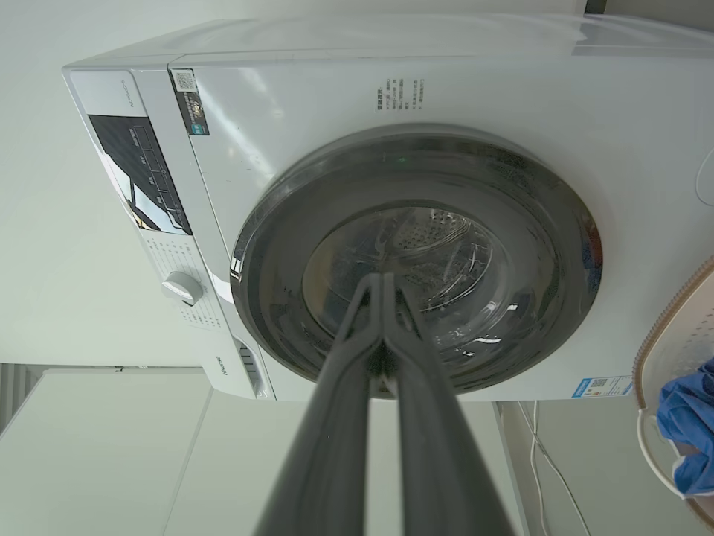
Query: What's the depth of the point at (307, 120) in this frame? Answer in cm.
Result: 38.5 cm
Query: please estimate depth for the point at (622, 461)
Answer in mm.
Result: 771 mm
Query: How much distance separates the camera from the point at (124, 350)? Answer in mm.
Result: 1589 mm
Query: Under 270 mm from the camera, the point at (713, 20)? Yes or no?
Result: no
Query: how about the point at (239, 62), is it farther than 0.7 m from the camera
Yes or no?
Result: no
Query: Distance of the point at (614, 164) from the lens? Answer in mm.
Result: 397 mm
